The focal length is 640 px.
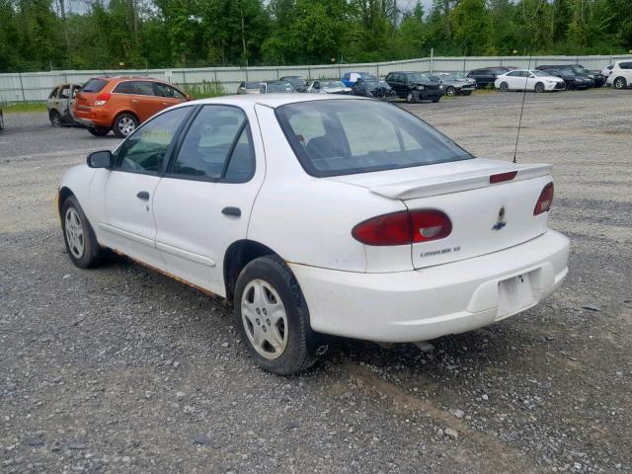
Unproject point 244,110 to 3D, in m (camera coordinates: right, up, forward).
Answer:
(-0.45, 0.80, 4.04)

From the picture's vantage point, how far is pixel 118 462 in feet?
9.64

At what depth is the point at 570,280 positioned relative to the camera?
5250 mm

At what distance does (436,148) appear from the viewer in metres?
4.12

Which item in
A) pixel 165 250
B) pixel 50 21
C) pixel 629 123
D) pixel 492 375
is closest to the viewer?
pixel 492 375

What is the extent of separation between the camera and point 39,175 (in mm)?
12062

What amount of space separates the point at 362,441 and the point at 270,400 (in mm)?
633

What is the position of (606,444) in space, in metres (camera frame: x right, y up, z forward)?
(1.36, -0.97, 3.00)

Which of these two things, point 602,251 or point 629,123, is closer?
point 602,251

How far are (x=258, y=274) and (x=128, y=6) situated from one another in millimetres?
65572

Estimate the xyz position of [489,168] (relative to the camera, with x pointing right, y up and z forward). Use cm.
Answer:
(99, 39, 366)

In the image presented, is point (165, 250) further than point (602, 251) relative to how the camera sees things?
No

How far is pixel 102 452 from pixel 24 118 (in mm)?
30745

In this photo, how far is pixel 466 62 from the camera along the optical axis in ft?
176

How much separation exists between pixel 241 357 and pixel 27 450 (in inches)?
52.9

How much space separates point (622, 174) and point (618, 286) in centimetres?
580

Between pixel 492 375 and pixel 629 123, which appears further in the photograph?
pixel 629 123

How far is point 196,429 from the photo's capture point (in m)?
3.21

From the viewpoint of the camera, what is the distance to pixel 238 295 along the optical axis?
3.80 m

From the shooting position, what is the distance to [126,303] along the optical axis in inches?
196

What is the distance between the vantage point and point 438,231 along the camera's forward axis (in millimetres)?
3174

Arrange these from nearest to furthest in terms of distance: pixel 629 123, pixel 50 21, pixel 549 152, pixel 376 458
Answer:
1. pixel 376 458
2. pixel 549 152
3. pixel 629 123
4. pixel 50 21

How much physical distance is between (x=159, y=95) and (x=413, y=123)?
15979mm
